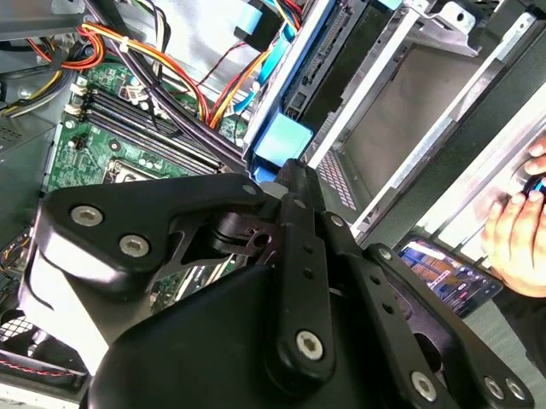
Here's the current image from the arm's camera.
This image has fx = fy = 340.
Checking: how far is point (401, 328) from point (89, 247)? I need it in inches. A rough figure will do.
3
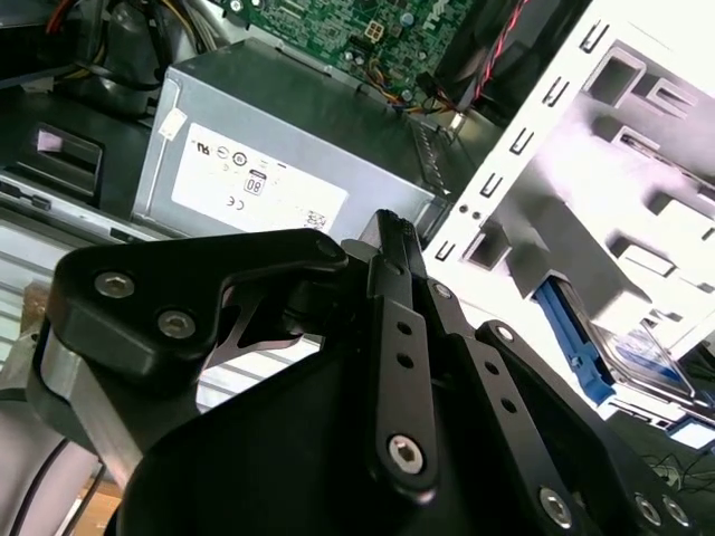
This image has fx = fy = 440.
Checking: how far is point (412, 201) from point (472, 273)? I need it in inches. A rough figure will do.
9
